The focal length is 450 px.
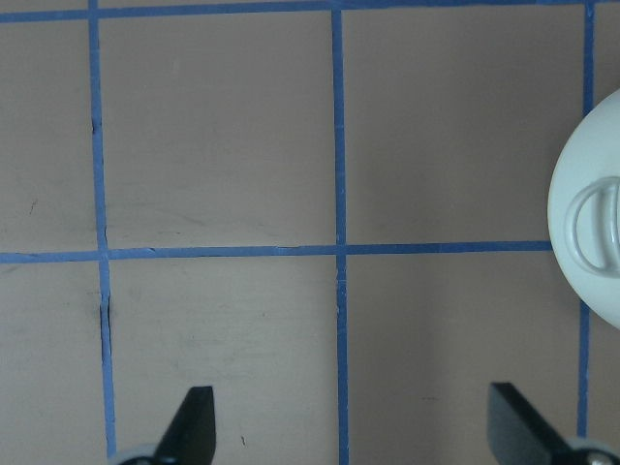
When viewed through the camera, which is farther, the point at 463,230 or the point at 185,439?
the point at 463,230

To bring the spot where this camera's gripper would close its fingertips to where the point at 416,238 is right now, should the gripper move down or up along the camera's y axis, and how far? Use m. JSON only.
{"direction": "up", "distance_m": 0.051}

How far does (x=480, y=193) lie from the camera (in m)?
0.442

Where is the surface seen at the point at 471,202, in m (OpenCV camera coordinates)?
(0.155, -0.028, 0.442)

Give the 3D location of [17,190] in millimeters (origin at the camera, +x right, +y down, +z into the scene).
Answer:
(-302, -42, 455)

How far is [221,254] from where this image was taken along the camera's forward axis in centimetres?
45.2

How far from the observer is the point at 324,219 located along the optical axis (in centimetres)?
44.7

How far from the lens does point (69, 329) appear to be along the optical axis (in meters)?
0.460

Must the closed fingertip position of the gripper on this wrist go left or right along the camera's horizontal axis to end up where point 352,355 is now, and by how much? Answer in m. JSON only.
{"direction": "right", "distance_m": 0.026}

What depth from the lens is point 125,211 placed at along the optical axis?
0.453 meters

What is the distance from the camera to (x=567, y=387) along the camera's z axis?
44.8cm

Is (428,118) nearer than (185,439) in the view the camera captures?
No

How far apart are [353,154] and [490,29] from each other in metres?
0.179

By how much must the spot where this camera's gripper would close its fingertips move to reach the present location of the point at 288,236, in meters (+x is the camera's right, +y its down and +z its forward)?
(-0.038, -0.053, 0.289)

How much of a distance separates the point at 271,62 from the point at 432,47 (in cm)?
15.8

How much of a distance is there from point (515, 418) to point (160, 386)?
0.413 meters

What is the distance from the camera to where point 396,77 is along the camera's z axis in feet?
1.438

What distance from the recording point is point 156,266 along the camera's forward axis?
17.89 inches

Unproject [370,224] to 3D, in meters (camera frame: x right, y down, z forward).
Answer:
(0.056, -0.007, 0.446)

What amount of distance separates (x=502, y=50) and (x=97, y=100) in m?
0.402

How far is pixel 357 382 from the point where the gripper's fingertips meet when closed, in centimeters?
31.0

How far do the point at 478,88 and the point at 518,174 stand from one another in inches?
3.67

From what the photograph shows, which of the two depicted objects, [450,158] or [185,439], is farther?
[450,158]

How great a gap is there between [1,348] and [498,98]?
1.852 feet

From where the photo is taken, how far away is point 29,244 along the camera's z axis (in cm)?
45.7
